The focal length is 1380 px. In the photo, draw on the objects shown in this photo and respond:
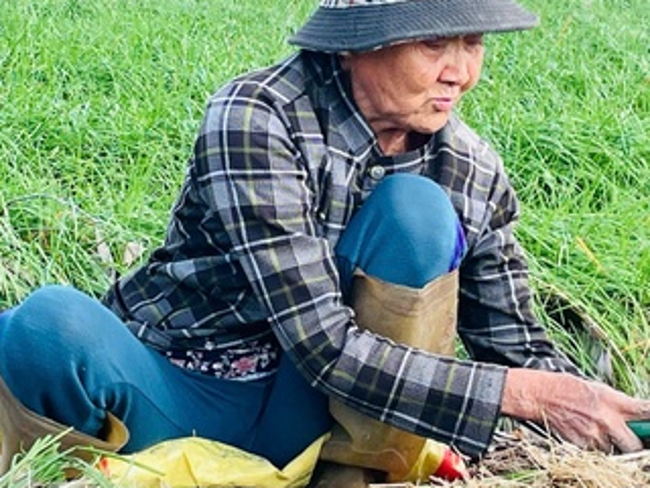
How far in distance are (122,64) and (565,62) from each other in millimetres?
1507

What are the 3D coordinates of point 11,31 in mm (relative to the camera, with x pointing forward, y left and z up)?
(4996, 1150, 777)

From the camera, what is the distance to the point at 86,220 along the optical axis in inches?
122

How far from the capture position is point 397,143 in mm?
2035

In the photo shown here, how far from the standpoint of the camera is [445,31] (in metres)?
1.79

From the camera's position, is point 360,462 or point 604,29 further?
point 604,29

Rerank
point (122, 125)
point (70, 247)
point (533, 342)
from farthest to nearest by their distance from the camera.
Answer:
point (122, 125), point (70, 247), point (533, 342)

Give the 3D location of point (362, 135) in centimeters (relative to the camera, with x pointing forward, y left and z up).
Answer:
(197, -5, 16)

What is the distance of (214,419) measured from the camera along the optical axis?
212 cm

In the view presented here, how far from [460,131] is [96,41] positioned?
2981mm

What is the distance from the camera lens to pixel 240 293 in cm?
203

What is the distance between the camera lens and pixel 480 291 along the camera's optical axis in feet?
7.16

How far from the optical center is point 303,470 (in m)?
2.11

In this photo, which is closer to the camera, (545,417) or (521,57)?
(545,417)

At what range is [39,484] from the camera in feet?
6.28

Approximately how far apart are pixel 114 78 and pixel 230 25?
121cm

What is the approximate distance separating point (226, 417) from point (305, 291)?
35 centimetres

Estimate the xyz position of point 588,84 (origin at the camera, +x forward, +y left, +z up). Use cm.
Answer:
(434, -83, 50)

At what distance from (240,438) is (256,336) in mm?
165

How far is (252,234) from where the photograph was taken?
188 cm

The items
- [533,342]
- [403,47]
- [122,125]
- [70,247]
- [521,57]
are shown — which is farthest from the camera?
[521,57]

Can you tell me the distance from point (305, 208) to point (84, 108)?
2073 mm

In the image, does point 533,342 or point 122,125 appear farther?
point 122,125
